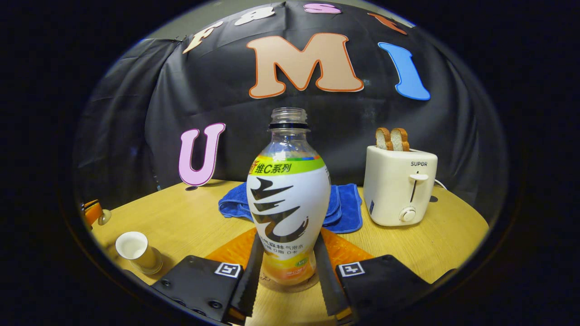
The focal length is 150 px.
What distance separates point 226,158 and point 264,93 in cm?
33.1

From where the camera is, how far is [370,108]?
358 mm

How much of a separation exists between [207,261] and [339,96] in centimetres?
48.1

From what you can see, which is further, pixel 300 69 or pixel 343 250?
pixel 300 69

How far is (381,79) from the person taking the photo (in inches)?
12.19

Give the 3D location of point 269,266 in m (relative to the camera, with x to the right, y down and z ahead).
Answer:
(-0.021, 0.110, 0.106)

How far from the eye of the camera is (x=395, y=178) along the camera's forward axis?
200 mm

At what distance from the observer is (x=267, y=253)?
10.2cm

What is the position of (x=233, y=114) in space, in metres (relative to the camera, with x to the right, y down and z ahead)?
(-0.221, -0.226, 0.487)

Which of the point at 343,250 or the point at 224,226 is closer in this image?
the point at 343,250

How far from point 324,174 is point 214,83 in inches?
25.99

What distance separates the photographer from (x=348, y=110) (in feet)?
1.238

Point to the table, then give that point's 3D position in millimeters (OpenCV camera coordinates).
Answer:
(190,227), at (-245, 167, 254)

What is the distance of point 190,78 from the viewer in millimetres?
454

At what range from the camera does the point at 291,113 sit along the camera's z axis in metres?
0.092

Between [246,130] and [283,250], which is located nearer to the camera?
[283,250]

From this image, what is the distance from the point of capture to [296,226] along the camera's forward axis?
0.271ft

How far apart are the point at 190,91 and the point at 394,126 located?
871 millimetres

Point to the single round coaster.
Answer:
[292, 289]
